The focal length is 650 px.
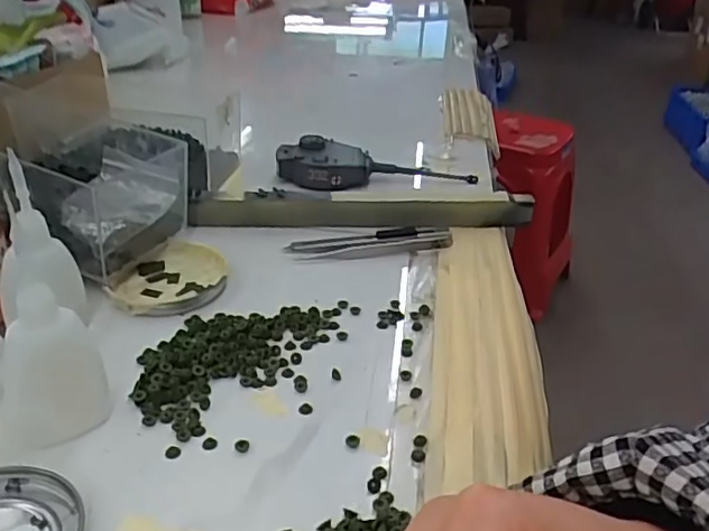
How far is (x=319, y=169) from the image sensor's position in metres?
0.581

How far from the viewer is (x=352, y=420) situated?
34.6 centimetres

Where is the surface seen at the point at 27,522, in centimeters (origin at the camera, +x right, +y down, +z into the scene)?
(-14.2, 11.2, 28.6)

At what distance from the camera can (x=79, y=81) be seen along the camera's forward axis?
61.5cm

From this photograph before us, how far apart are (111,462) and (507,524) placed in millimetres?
221

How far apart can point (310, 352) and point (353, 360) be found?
0.027 m

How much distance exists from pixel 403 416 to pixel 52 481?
173 millimetres

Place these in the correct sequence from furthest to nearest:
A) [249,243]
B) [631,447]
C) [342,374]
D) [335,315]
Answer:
[249,243] → [335,315] → [342,374] → [631,447]

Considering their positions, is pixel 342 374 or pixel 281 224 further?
pixel 281 224

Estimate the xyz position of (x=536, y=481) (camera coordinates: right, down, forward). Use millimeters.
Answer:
(66, 78, 232)

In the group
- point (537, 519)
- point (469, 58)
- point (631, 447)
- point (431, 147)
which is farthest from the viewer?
point (469, 58)

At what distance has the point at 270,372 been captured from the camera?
37.6 cm

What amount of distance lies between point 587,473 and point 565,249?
180.7 centimetres

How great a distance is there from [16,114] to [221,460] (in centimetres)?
39.1

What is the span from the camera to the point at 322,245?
499mm

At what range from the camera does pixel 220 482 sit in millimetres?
309

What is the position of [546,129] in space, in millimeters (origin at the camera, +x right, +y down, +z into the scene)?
(538, -381, 1784)

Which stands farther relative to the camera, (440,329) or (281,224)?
(281,224)

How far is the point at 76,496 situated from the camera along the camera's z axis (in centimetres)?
29.4

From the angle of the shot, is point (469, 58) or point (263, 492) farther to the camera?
point (469, 58)

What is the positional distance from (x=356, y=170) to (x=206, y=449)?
0.332 m

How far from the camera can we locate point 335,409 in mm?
351

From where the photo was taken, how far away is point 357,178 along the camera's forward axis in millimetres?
600
